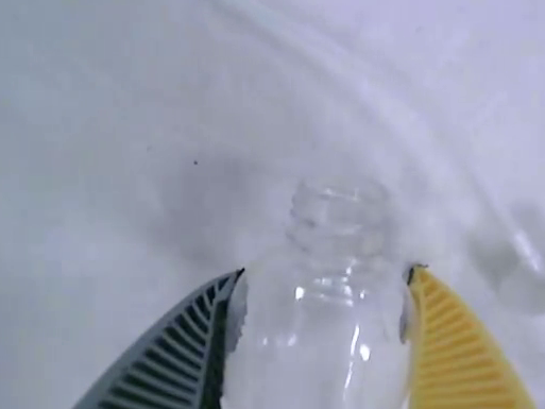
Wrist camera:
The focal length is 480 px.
distance from camera to the spot at pixel [517, 12]? Use a full sentence.
Answer: The camera sees the spot at pixel [517, 12] at a depth of 11.8 centimeters.
How far from the spot at pixel [7, 130] is the spot at pixel [529, 192]? Use a full sentence.
Answer: The vector from the spot at pixel [529, 192] to the spot at pixel [7, 130] has a length of 13.7 centimeters.
How much distance separates the camera from the spot at pixel [471, 255]? Use a full sentence.
Answer: The camera's distance to the spot at pixel [471, 255] comes out to 13.0 centimeters.
distance from the spot at pixel [471, 255] to the spot at pixel [84, 220]? Use a full sentence.
Answer: The vector from the spot at pixel [471, 255] to the spot at pixel [84, 220] has a length of 10.6 centimeters.
For this image, determine the depth of the spot at pixel [529, 192]. Use a full sentence.
Answer: The spot at pixel [529, 192] lies at roughly 12.6 centimeters from the camera.
From where this photo was taken, how far away is the spot at pixel [444, 31]? Use a full sentence.
Answer: The spot at pixel [444, 31] has a depth from the camera of 11.9 centimeters.
What's the camera's distance to the spot at pixel [7, 130]? Use a full sentence.
Answer: In this image, the depth of the spot at pixel [7, 130] is roughly 12.7 centimeters.
The spot at pixel [517, 12] and the spot at pixel [458, 194]: distance? Use a full sentence.
Answer: The spot at pixel [458, 194] lies at a distance from the spot at pixel [517, 12] of about 4.8 centimeters.
